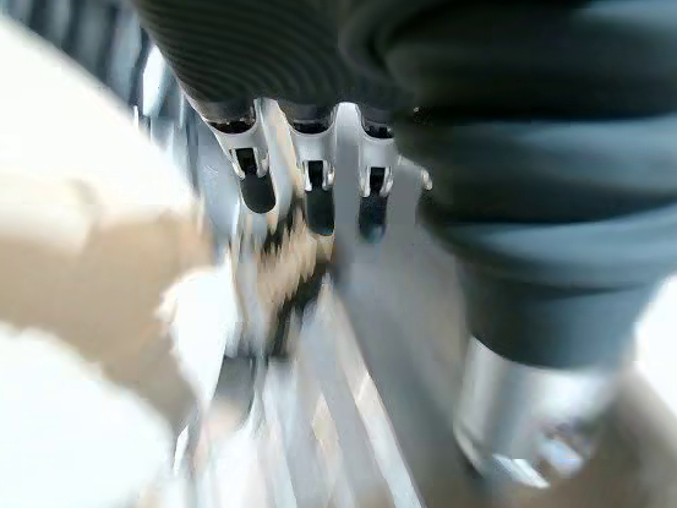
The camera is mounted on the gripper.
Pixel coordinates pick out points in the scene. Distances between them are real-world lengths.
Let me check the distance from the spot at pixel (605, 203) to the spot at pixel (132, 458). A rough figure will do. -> around 17 centimeters
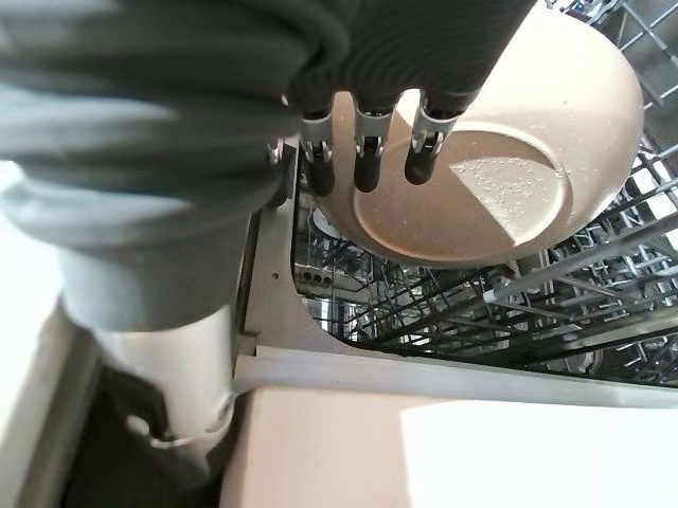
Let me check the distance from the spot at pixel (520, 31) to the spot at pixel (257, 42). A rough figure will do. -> around 19 centimeters
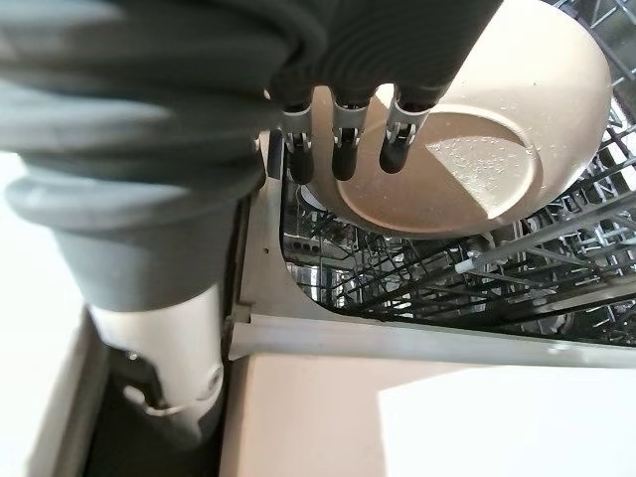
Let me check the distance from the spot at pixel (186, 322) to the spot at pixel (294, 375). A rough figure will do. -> around 3 centimeters
